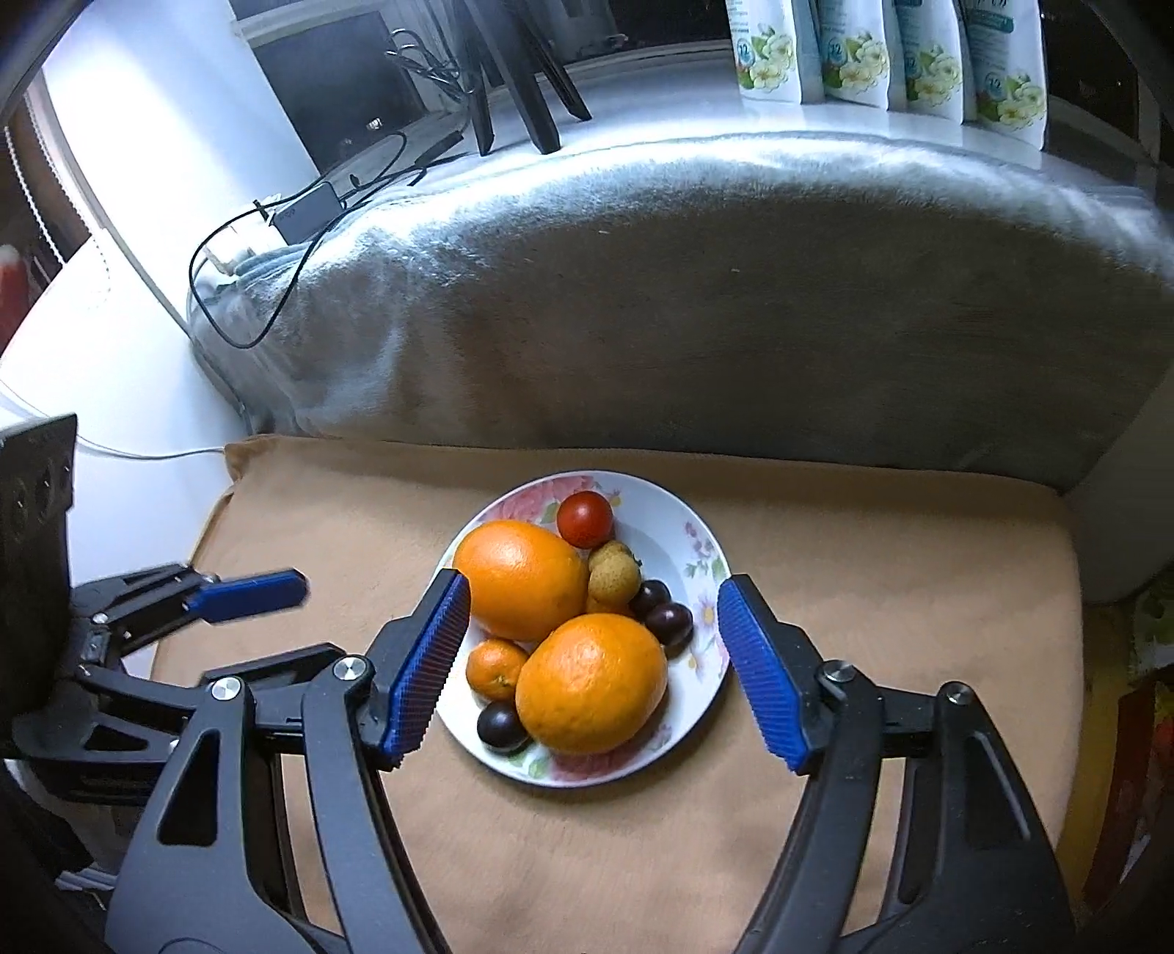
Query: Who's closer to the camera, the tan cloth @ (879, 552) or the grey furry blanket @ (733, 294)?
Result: the grey furry blanket
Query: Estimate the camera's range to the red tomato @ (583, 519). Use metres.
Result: approx. 0.244 metres
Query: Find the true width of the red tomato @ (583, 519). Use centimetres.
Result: approx. 3.2 centimetres
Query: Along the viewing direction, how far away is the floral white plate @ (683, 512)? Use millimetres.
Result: approx. 241 millimetres
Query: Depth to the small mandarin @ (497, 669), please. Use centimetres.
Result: approx. 21.1 centimetres
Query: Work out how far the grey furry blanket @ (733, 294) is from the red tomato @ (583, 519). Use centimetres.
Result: approx. 13.9 centimetres
